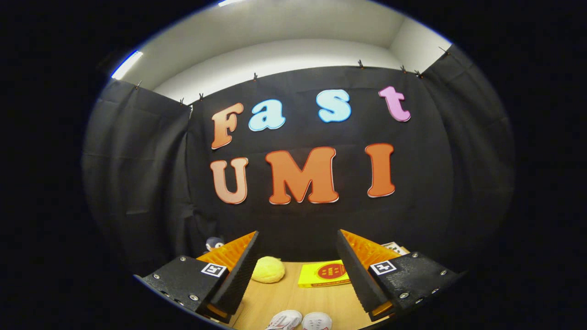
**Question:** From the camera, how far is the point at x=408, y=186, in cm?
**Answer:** 64.1cm.

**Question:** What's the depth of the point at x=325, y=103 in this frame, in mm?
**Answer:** 753mm.

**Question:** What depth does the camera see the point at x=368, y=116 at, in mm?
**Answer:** 702mm.

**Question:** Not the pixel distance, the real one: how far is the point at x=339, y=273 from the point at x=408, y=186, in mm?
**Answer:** 595mm.

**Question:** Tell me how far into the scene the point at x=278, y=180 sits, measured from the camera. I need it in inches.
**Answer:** 30.8in.

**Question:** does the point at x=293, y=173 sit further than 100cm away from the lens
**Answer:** No.

